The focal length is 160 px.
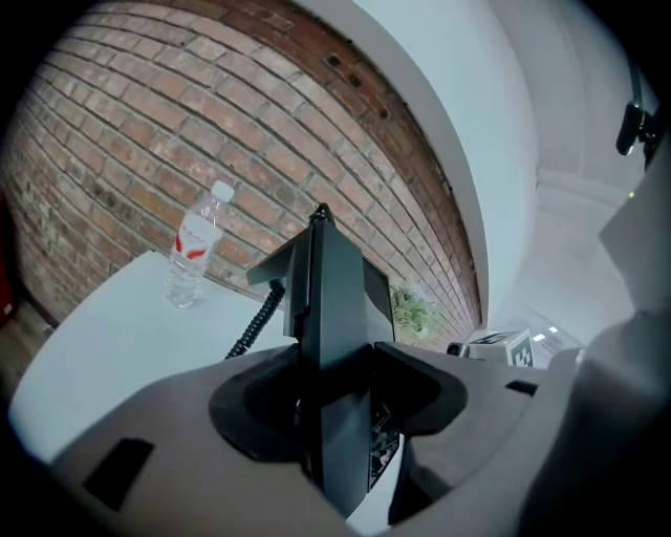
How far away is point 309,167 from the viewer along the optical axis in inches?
13.12

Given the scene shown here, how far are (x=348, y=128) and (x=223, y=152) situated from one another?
29.6 centimetres

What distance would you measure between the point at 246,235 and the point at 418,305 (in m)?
0.476

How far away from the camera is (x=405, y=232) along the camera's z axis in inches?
20.74

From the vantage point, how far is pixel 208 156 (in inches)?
9.40

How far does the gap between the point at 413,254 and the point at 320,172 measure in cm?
45.4

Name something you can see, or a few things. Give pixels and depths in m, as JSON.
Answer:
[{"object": "telephone", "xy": [336, 346], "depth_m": 0.089}]

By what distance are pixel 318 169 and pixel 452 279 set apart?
0.929 m

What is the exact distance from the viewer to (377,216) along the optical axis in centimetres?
45.8

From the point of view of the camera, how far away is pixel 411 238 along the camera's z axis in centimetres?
55.1

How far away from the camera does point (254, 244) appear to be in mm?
356

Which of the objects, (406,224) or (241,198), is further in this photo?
(406,224)

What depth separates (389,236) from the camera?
50.6 cm

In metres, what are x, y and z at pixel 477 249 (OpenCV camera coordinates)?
(0.724, -0.096, 0.658)

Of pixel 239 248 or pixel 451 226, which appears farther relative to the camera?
pixel 451 226

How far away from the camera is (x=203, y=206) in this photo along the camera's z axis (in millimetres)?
186

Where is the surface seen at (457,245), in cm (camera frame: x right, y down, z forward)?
(62.8, -11.3, 70.7)
